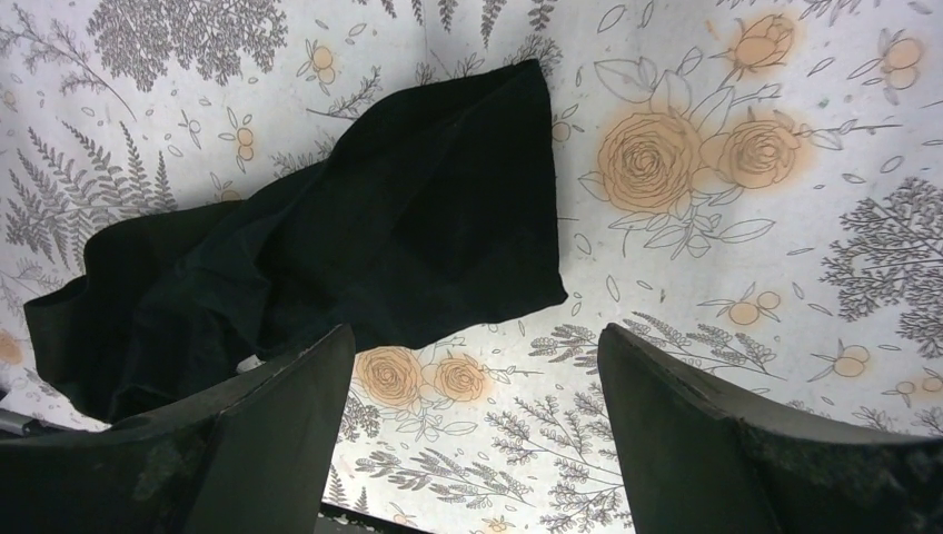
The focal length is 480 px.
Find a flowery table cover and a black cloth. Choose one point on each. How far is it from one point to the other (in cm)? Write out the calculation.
Flowery table cover: pixel (747, 134), depth ≈ 18.5 cm
Black cloth: pixel (394, 241), depth ≈ 20.3 cm
Difference in the image plane ≈ 14.6 cm
Depth difference = 20.3 − 18.5 = 1.8 cm
Distance = √(difference in the image plane² + depth difference²) = √(14.6² + 1.8²) = 14.7 cm
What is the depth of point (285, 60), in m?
0.227
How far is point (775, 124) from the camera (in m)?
0.181
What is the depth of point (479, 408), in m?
0.259
